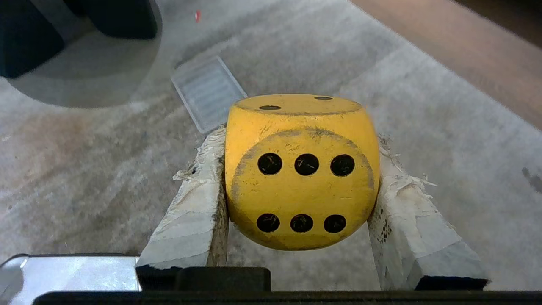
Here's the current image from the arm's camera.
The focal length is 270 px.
Q1. In this picture, how far from the camera is point (292, 56)? I need it in meters. Return JSON.
A1. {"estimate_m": 0.963}

Q2. In this picture, how far from the camera is point (163, 35)? I need it in meters. Return JSON.
A2. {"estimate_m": 1.055}

Q3. In this picture, how far from the camera is point (59, 110)? I need it in meters. Return JSON.
A3. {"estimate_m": 0.910}

Q4. In this picture, how far from the camera is point (217, 62)? I need it in meters. Return JSON.
A4. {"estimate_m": 0.967}

Q5. In this picture, how far from the camera is point (87, 83)? I need it in meters. Return JSON.
A5. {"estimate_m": 0.960}

